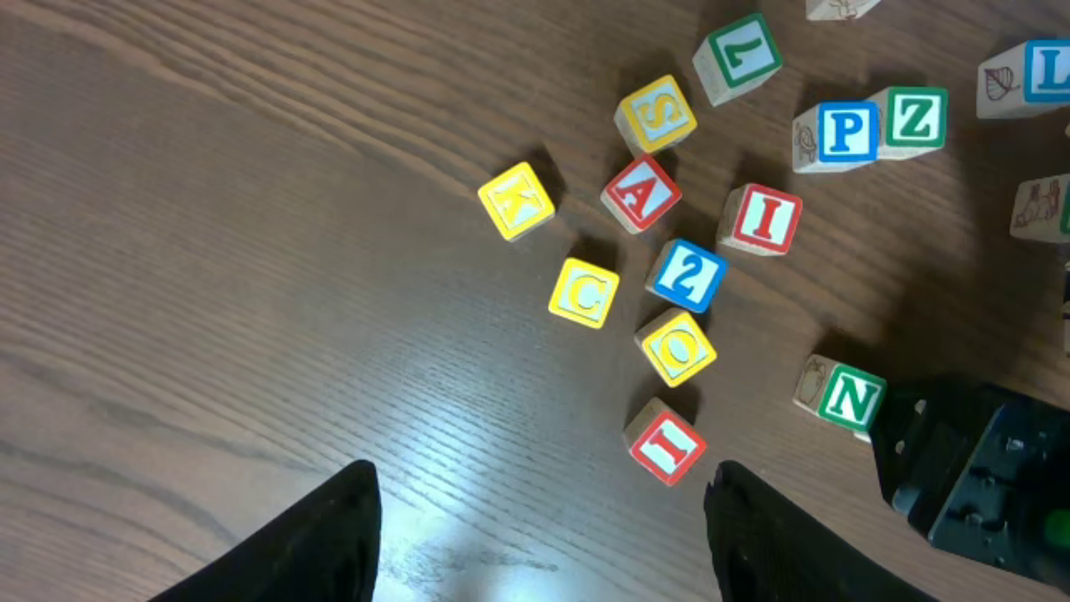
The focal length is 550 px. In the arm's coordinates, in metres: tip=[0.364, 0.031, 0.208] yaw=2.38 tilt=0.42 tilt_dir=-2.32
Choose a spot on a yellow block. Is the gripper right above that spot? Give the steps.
Yellow block: at (514, 198)
Spot straight below the gripper: (539, 347)
Offset right in the image ~ -0.013 m
Offset up in the image ~ 0.079 m
Image right, in the arm's axes = (cos(yaw), sin(yaw)) = (cos(2.38), sin(2.38)) = (-0.724, 0.690)
Image up, in the arm's axes = (-sin(yaw), cos(yaw)) = (-0.690, -0.724)
Move = offset right * image right + offset up * image up = -0.013 * (-0.724, 0.690) + 0.079 * (-0.690, -0.724) = (-0.045, -0.066) m
Target = tip + move = (0.364, 0.031) + (-0.045, -0.066) = (0.319, -0.035) m
Length of the move = sqrt((-0.045)**2 + (-0.066)**2) = 0.080 m
Lined up (within 0.02 m)? 0.080 >= 0.02, so no
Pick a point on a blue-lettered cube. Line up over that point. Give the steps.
Blue-lettered cube: at (689, 270)
Spot straight below the gripper: (539, 347)
Offset right in the image ~ 0.076 m
Offset up in the image ~ 0.043 m
Image right, in the arm's axes = (cos(yaw), sin(yaw)) = (cos(2.38), sin(2.38)) = (-0.724, 0.690)
Image up, in the arm's axes = (-sin(yaw), cos(yaw)) = (-0.690, -0.724)
Move = offset right * image right + offset up * image up = 0.076 * (-0.724, 0.690) + 0.043 * (-0.690, -0.724) = (-0.085, 0.021) m
Target = tip + move = (0.364, 0.031) + (-0.085, 0.021) = (0.279, 0.052) m
Length of the move = sqrt((-0.085)**2 + 0.021**2) = 0.088 m
Lined up already (within 0.02 m)? 0.088 >= 0.02, so no
